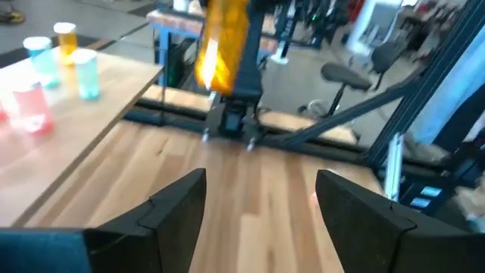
Measured from the fingertips, the pink bottle near (34, 117) is 11 inches away.
